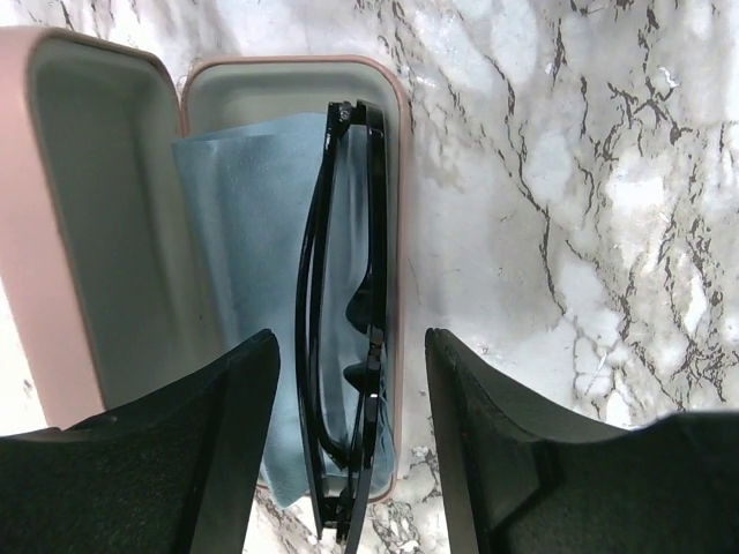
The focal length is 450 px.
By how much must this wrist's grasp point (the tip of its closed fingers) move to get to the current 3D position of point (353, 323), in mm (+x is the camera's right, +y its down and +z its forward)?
(0, -4, 10)

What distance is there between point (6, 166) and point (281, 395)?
12.3 cm

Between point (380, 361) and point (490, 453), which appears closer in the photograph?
point (490, 453)

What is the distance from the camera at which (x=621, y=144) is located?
0.132m

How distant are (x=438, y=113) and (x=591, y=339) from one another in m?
0.092

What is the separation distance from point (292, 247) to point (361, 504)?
0.108 m

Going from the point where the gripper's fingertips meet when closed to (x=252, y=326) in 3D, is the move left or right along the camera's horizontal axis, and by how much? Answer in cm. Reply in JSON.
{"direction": "left", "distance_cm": 3.8}

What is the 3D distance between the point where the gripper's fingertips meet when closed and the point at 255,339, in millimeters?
33

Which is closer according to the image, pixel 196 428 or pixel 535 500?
pixel 535 500

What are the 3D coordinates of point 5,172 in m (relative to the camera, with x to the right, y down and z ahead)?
(-0.064, -0.019, 0.078)

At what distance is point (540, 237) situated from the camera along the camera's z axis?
0.146 m

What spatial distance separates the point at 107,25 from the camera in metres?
0.147

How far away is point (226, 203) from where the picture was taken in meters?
0.154

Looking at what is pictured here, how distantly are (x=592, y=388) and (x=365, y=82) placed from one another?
13.0 centimetres

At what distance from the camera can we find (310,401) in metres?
0.162

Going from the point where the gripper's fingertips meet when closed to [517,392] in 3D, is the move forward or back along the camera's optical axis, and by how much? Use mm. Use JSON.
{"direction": "back", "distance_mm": 58}

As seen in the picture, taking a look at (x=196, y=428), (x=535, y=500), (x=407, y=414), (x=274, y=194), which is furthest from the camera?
(x=407, y=414)

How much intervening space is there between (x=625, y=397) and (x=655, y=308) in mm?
35

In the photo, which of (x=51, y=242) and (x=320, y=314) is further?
(x=320, y=314)

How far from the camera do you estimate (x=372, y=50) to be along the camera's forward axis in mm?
135

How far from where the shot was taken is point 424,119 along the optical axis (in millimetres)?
140

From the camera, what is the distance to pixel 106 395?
97 millimetres

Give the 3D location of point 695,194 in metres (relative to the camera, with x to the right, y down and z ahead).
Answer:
(0.096, -0.026, 0.133)

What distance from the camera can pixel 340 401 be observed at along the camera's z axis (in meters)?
0.172

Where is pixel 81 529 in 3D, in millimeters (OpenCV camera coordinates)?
(-34, 29, 53)

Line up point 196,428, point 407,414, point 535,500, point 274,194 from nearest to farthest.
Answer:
point 535,500 → point 196,428 → point 274,194 → point 407,414

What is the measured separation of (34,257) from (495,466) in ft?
0.295
